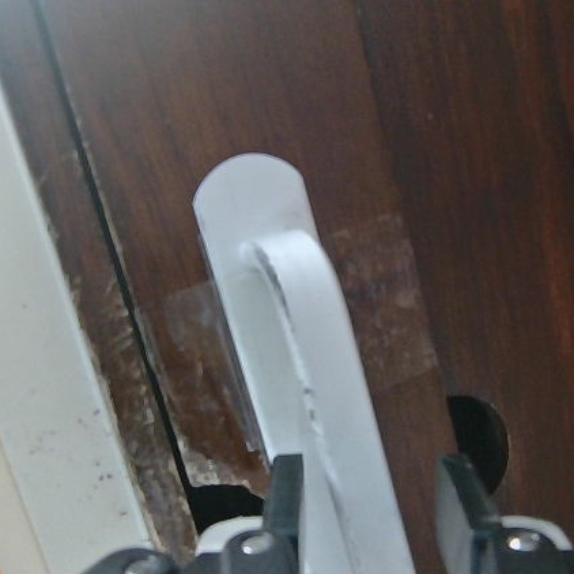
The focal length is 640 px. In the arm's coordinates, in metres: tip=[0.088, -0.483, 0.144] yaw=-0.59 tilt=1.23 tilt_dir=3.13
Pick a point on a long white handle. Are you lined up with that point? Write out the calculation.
Long white handle: at (329, 408)
Spot straight below the gripper: (371, 478)
Error right in the picture ≈ -0.007 m
Error up in the picture ≈ 0.023 m
Picture right, in the arm's axes = (cos(yaw), sin(yaw)) = (cos(-0.59), sin(-0.59)) = (0.831, -0.556)
Picture up, in the arm's axes = (-sin(yaw), cos(yaw)) = (0.556, 0.831)
Move = error right × picture right + error up × picture up = -0.007 × (0.831, -0.556) + 0.023 × (0.556, 0.831) = (0.007, 0.023) m
New position = tip + move = (0.088, -0.483) + (0.007, 0.023) = (0.095, -0.460) m
Length of the move = √(0.007² + 0.023²) = 0.024 m
Lined up (within 0.02 m)? 0.024 ≥ 0.02, so no
